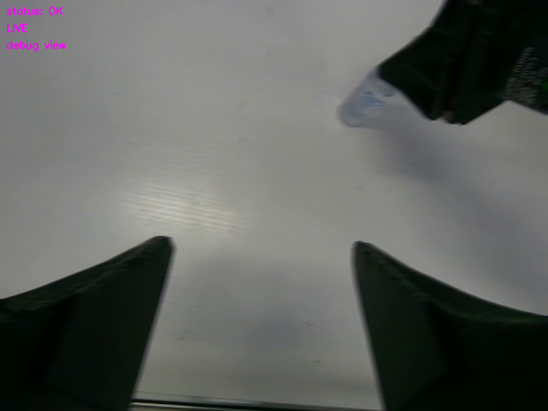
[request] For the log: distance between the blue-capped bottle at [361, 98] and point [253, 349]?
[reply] 283 millimeters
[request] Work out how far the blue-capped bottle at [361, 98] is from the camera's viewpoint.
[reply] 347 millimeters
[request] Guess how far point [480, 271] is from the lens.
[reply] 397 millimeters
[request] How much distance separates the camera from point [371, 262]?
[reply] 121 millimeters
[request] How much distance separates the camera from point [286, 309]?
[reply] 358 millimeters
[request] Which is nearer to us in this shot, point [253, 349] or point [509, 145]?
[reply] point [253, 349]
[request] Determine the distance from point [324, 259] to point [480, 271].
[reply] 194 millimeters
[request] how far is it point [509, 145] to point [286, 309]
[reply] 347 millimeters
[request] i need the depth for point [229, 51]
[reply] 378 millimeters
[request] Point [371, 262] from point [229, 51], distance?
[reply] 335 millimeters
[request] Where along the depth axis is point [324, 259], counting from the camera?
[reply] 370 millimeters
